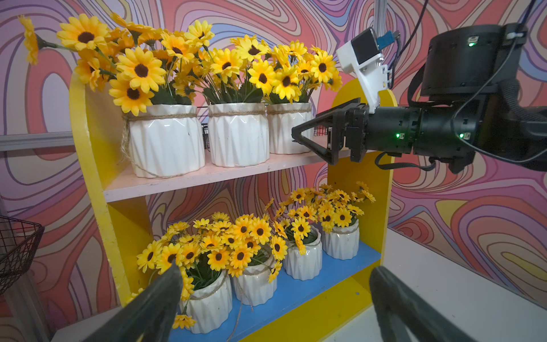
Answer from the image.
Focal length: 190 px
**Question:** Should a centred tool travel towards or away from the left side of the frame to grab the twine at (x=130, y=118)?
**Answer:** towards

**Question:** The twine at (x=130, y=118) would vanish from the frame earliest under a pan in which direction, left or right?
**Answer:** right

